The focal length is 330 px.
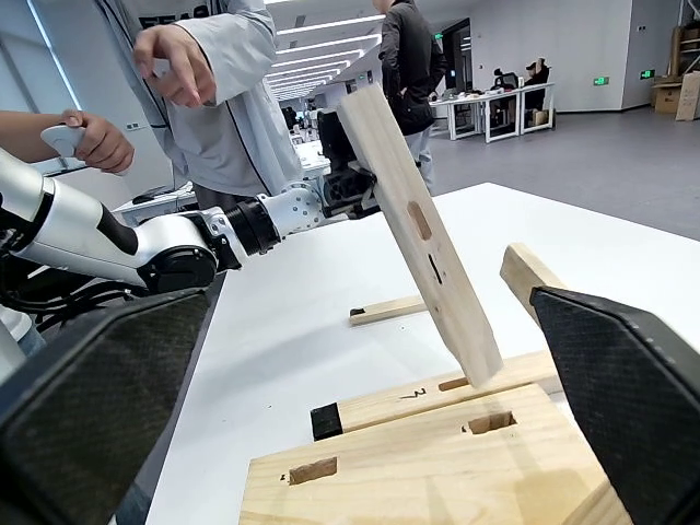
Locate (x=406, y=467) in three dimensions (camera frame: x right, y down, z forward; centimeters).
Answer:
(3.1, 13.3, 23.4)

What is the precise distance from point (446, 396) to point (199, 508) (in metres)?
0.218

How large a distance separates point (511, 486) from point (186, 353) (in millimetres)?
218

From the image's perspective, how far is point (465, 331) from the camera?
0.257 meters

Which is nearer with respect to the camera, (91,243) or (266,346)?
(91,243)

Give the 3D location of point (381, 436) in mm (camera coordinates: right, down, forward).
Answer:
(15, 124, 261)

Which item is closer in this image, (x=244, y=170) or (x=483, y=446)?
(x=483, y=446)

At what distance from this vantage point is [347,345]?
41.8 centimetres

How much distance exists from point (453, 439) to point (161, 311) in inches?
9.17

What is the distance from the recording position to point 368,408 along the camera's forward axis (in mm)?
289

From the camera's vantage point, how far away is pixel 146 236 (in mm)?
317

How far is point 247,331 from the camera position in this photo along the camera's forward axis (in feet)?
1.597

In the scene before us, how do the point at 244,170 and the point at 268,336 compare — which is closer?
the point at 268,336

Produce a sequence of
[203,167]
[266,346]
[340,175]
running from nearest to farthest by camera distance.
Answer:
[340,175]
[266,346]
[203,167]

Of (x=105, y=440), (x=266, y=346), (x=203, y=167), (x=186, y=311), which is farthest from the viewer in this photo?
(x=203, y=167)

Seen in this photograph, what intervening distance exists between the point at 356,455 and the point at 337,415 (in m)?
0.044

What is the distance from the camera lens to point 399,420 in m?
0.272

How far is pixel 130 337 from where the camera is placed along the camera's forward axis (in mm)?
65

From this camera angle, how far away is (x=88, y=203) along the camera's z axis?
280mm

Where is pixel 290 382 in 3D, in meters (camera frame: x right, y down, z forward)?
(-0.082, 0.118, 0.376)

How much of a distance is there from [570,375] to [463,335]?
0.178m

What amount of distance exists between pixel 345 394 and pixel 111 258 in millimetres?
251

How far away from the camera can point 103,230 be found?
0.287 meters
